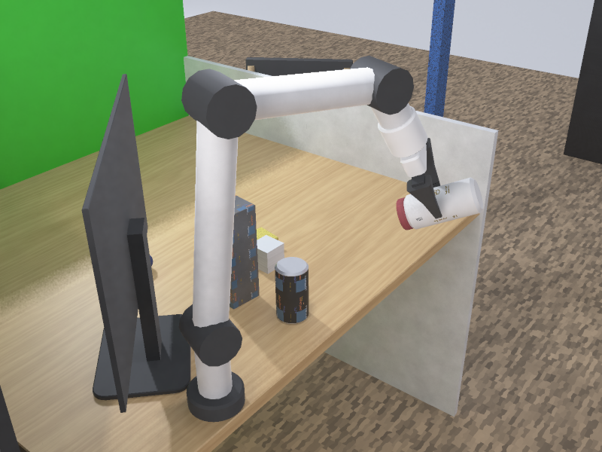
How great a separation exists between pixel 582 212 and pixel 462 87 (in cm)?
191.2

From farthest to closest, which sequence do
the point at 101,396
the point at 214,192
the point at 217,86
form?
1. the point at 101,396
2. the point at 214,192
3. the point at 217,86

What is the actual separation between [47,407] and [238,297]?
16.46 inches

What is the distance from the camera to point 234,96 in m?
0.886

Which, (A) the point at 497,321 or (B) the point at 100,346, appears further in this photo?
(A) the point at 497,321

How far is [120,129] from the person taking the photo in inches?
44.99

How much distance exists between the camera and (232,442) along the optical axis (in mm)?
2070

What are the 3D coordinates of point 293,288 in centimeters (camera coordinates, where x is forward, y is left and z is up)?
(130.7, 1.4, -12.1)

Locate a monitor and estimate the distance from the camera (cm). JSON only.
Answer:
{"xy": [128, 275], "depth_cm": 110.4}

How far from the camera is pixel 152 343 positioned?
1.228 m

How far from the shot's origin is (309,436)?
208.9cm

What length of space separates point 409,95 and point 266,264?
22.47 inches

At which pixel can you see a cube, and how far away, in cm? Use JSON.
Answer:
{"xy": [269, 253], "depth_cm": 148.8}

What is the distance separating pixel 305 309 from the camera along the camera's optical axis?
4.426ft

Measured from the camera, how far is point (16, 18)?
1772mm

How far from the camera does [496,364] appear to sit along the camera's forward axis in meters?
2.368

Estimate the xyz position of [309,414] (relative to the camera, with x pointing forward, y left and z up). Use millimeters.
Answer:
(2168, -28, -603)

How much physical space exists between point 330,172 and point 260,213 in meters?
0.307

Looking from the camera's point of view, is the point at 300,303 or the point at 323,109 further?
the point at 300,303
